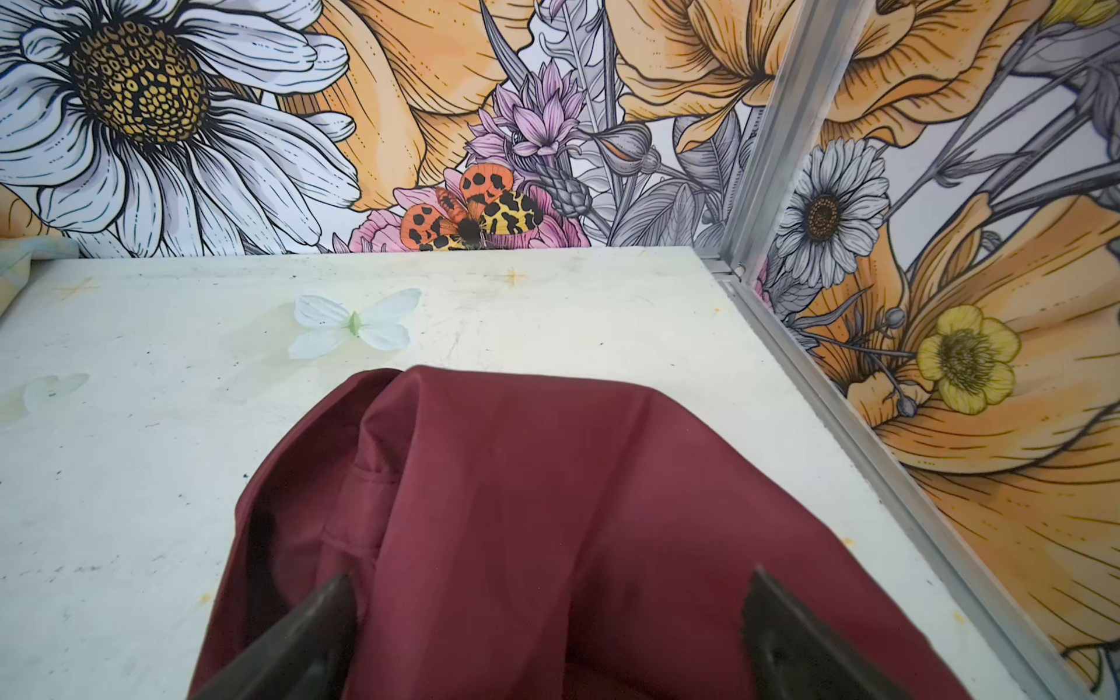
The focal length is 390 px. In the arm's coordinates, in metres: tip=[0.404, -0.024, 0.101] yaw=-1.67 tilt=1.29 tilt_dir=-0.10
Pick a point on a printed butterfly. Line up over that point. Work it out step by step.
Printed butterfly: pixel (354, 324)
Going straight down, the gripper lands at: (538, 688)
Offset right in the picture ≈ -0.152 m
Offset up in the picture ≈ 0.225 m
Picture right, in the arm's axes = (cos(yaw), sin(yaw)) = (cos(-1.67), sin(-1.67)) = (-0.099, -0.995)
Picture up, in the arm's axes = (-sin(yaw), cos(yaw)) = (0.995, -0.099)
Move = offset right * picture right + offset up * picture up = -0.152 * (-0.099, -0.995) + 0.225 * (0.995, -0.099) = (0.239, 0.129) m
Goal = tip + move = (0.404, -0.024) + (0.239, 0.129) = (0.643, 0.105) m
Length of the move = sqrt(0.239^2 + 0.129^2) = 0.272 m
Lined up before moving (within 0.02 m)? 0.272 >= 0.02, so no
